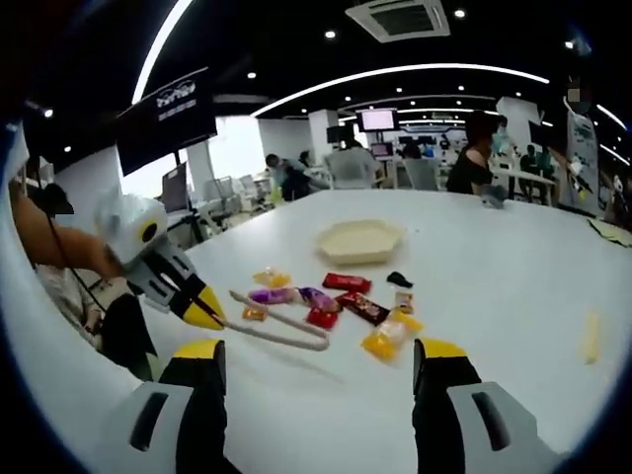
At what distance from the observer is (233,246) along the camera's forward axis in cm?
63.7

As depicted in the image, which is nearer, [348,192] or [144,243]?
[144,243]

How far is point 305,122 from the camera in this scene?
6.100 m

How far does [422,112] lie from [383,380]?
6.947 metres

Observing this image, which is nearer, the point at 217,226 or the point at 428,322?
the point at 428,322

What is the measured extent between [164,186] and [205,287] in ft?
3.473

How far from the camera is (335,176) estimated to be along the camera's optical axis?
6.919 ft

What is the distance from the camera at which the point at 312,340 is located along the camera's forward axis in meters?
0.261

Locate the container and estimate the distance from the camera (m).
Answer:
(359,241), 0.509 m

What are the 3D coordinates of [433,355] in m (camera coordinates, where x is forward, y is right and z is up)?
(0.079, 0.054, -0.053)

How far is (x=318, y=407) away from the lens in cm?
16.7

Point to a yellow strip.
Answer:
(590,338)

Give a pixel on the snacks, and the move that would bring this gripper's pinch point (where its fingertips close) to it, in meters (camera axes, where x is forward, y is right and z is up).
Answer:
(347, 283), offset (0.220, 0.035, -0.011)

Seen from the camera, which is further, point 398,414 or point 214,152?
point 214,152

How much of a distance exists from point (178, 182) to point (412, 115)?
259.74 inches

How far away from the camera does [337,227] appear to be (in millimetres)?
567

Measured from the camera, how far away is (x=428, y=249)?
16.87 inches

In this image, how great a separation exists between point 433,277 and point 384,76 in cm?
505.1

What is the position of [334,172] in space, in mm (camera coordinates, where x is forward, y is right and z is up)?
(2086, 152, 753)

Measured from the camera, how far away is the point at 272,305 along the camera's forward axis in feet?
1.124
